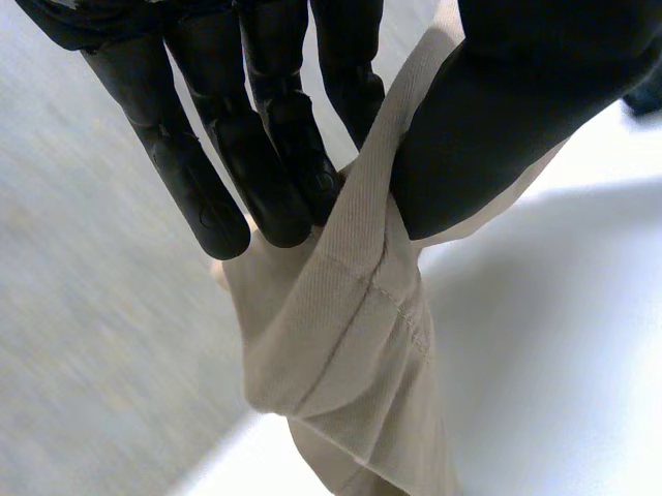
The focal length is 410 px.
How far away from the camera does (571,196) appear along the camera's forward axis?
0.546 metres

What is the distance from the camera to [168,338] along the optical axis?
0.557 meters

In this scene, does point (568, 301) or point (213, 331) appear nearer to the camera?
point (568, 301)

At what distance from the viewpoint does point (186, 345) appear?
56.5cm

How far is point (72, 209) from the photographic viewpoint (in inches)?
20.70

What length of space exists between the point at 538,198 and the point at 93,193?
62.3 centimetres

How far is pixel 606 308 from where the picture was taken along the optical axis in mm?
382

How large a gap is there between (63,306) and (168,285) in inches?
5.01

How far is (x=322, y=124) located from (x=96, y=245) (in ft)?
1.246

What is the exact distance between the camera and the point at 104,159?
54.2 centimetres

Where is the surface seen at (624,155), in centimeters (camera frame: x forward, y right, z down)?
(54.2, 39.4, -13.0)

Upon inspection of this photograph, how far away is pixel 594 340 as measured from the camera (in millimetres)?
366

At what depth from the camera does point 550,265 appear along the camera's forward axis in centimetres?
46.8

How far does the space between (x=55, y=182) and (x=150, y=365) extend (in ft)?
0.885

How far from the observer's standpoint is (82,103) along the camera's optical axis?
21.10 inches

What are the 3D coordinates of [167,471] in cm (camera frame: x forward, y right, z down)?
(54.3, -22.2, 29.7)

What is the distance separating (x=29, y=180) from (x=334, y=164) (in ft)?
1.387

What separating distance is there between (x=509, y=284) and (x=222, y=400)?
16.45 inches

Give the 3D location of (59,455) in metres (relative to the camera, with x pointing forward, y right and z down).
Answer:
(0.502, -0.340, 0.255)

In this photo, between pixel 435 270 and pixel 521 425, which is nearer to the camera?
pixel 521 425
